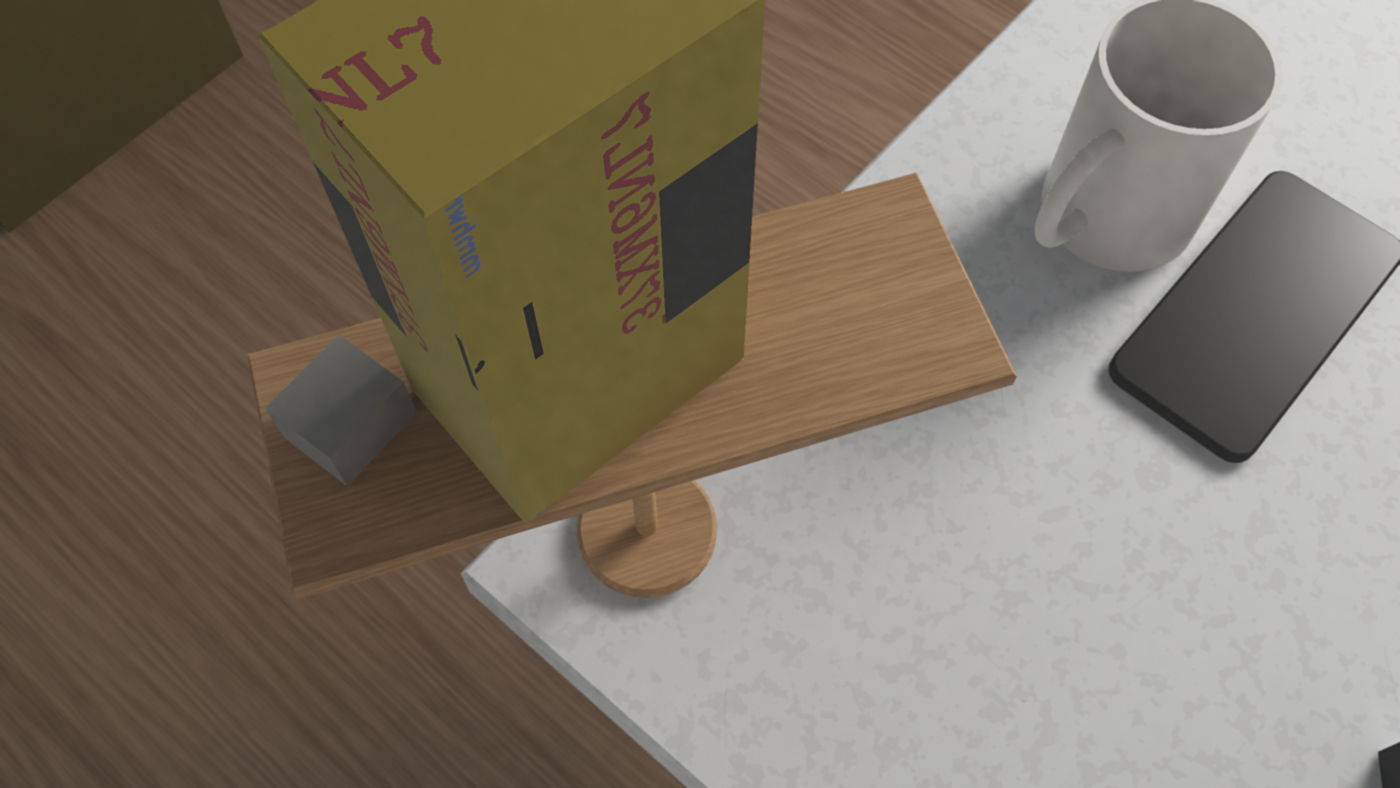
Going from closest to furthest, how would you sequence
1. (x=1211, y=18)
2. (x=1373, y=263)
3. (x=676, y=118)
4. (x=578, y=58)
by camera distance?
(x=578, y=58) < (x=676, y=118) < (x=1211, y=18) < (x=1373, y=263)

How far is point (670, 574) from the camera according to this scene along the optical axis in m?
0.573

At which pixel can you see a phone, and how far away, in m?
(1256, 315), 0.631 m

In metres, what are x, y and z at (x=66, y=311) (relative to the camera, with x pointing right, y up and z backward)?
(-0.784, 0.102, -1.621)

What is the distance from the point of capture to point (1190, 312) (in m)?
0.632

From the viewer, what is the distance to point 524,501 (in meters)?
0.405

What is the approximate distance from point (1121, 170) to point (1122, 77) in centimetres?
7.0

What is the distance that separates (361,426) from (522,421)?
0.244 ft

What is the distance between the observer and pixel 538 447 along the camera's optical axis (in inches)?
15.10

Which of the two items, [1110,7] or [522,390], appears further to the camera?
[1110,7]

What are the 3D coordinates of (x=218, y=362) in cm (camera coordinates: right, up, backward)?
(-58.4, 3.8, -158.8)

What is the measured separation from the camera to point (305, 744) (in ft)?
4.535

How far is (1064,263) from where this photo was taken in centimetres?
65.4

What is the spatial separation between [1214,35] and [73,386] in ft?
4.581

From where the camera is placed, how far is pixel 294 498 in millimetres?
424

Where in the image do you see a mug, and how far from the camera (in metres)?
[1149, 155], 0.574 metres

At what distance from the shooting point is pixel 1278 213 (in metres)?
0.657

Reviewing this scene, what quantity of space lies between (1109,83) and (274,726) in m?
1.145

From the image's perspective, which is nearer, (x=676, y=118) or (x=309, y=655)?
(x=676, y=118)
